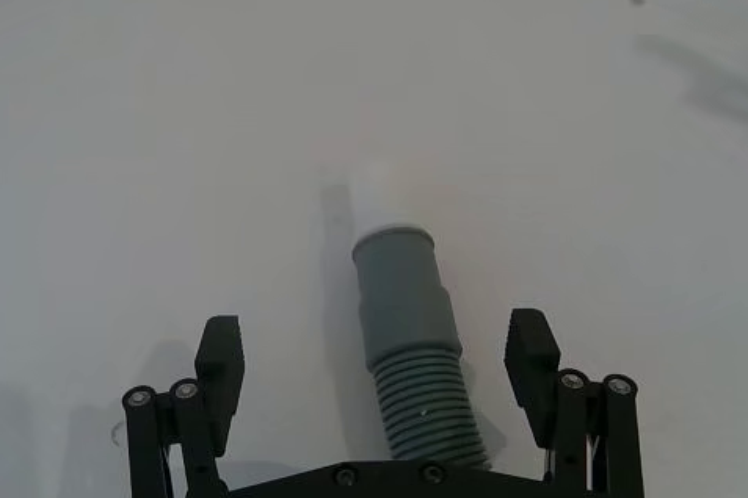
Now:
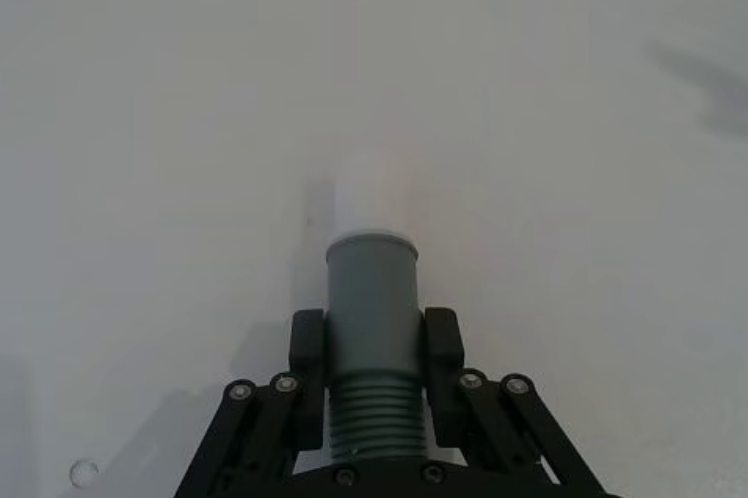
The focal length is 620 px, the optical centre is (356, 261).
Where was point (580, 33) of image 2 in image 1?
[588, 61]
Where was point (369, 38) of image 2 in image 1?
[389, 63]
